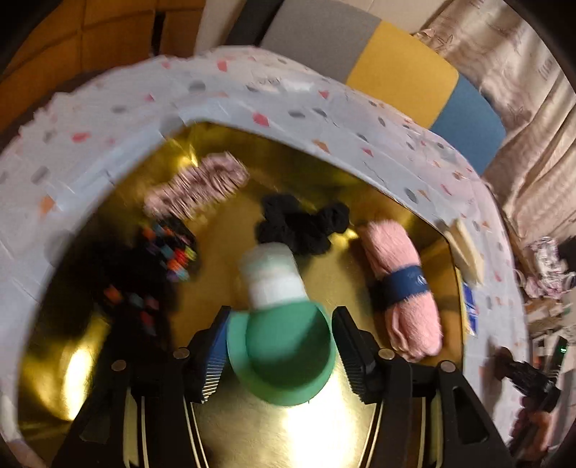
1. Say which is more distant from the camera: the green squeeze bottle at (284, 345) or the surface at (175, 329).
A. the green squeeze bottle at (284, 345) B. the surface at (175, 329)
B.
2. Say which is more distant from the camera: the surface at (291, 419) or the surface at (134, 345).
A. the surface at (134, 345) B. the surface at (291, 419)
B.
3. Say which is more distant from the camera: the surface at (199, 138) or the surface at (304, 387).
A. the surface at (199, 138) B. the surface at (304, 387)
A.
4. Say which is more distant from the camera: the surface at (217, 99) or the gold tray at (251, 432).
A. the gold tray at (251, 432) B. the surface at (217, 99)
B.
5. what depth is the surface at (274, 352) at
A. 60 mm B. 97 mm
B.
